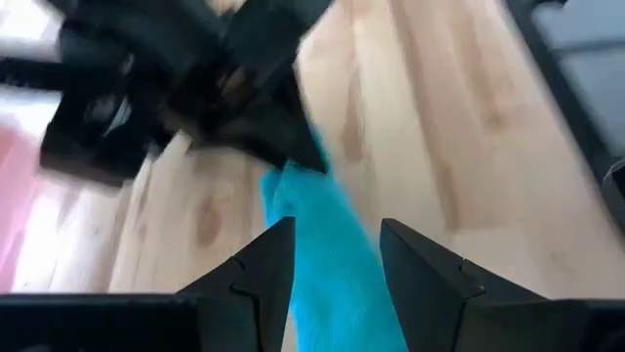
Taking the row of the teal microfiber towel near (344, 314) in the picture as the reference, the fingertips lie above it.
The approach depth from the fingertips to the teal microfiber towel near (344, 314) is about 4.6 centimetres.
